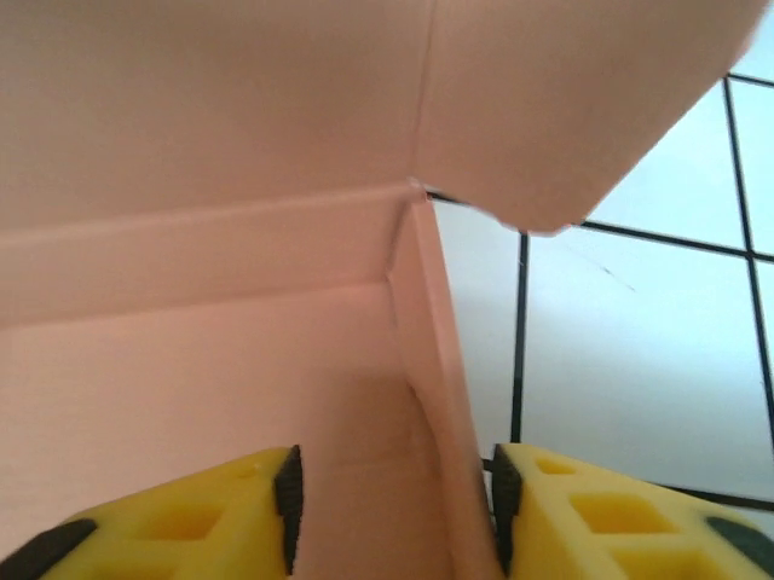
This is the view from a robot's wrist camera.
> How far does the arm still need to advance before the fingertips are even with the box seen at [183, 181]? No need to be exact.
0.03 m.
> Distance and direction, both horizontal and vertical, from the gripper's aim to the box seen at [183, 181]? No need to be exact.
Left: 0.05 m and up: 0.05 m.
